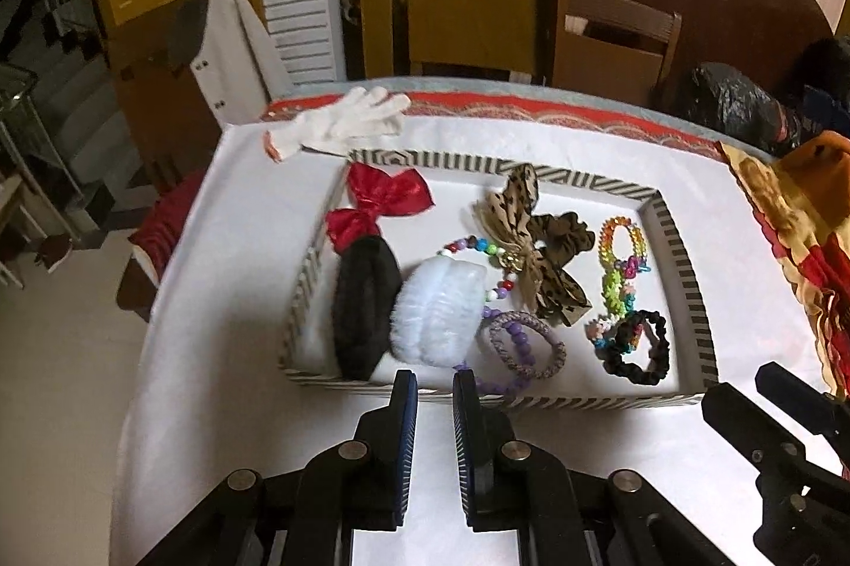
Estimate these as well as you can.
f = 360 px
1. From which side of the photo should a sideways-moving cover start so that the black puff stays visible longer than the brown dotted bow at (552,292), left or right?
Right
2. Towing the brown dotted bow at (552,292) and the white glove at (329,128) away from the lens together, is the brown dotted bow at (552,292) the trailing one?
Yes
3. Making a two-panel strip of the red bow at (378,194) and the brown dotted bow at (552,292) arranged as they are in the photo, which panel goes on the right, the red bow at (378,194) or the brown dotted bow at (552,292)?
The brown dotted bow
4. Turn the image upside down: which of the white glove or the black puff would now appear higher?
The black puff
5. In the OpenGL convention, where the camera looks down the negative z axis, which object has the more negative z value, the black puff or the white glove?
The white glove
